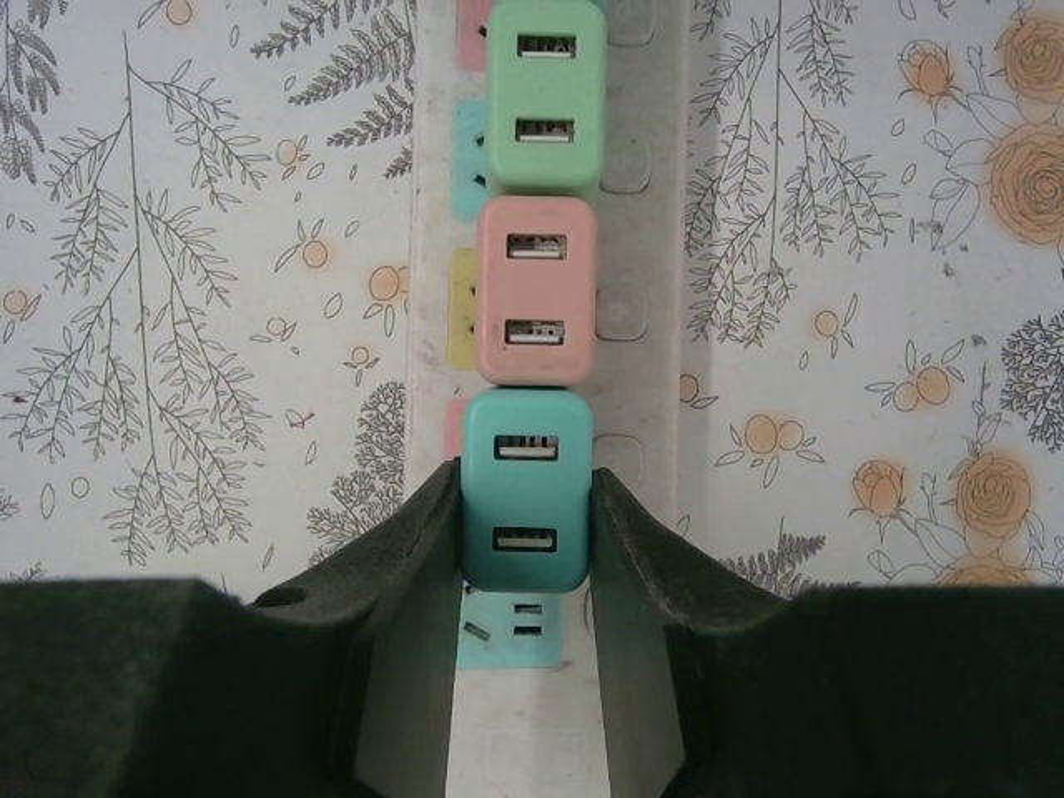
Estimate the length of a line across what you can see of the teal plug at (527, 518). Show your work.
Real size: about 4.2 cm
Edge pixels: (527, 388), (527, 592)
Size in pixels = 592 - 388 = 204 px
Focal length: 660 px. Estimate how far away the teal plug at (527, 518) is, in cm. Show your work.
Distance = focal length * real size / size in pixels = 660 * 4.2 / 204 = 13.6 cm
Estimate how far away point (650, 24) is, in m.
0.18
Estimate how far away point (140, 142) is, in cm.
20.9
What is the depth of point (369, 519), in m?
0.21
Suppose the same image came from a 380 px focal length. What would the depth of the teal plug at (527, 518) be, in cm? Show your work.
Distance = focal length * real size / size in pixels = 380 * 4.2 / 204 = 7.8 cm
